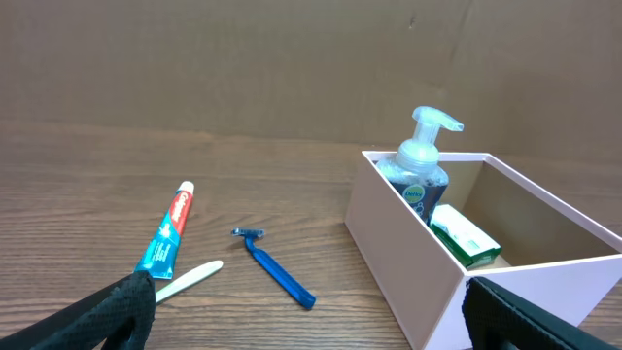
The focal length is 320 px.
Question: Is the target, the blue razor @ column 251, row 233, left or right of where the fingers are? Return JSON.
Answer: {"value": "left"}

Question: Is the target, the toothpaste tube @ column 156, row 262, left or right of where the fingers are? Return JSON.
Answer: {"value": "left"}

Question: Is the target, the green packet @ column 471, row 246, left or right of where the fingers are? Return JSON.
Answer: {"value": "right"}

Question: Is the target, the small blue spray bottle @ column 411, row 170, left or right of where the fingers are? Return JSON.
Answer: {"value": "right"}

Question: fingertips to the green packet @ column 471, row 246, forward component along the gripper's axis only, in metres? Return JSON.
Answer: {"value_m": 0.220}

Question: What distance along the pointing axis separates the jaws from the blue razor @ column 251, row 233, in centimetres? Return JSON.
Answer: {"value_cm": 21.6}

